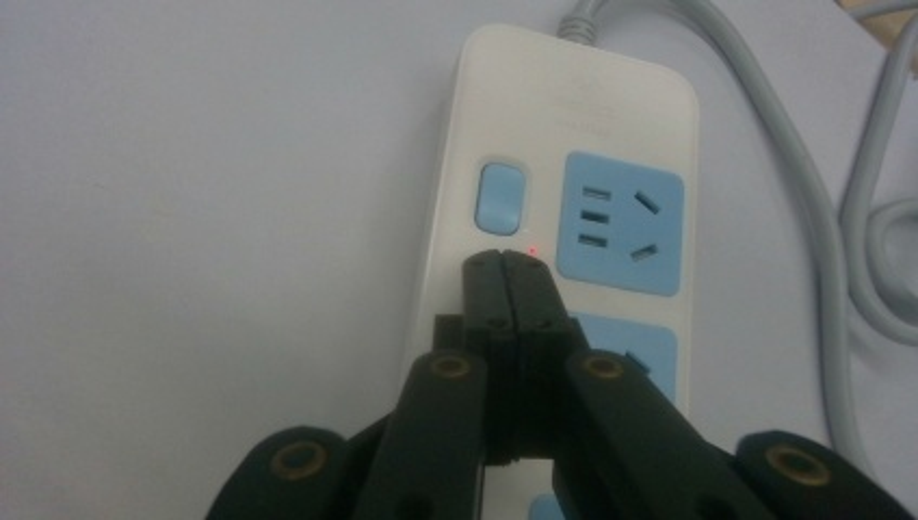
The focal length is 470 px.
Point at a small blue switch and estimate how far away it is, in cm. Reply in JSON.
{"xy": [499, 198], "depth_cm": 12.0}
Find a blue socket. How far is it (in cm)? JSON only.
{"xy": [622, 222], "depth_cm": 12.3}
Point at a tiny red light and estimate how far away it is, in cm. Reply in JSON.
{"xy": [533, 252], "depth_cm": 11.8}
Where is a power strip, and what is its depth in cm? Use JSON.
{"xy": [574, 98], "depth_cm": 12.9}
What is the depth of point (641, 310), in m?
0.120
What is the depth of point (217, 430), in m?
0.124
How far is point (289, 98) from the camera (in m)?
0.144
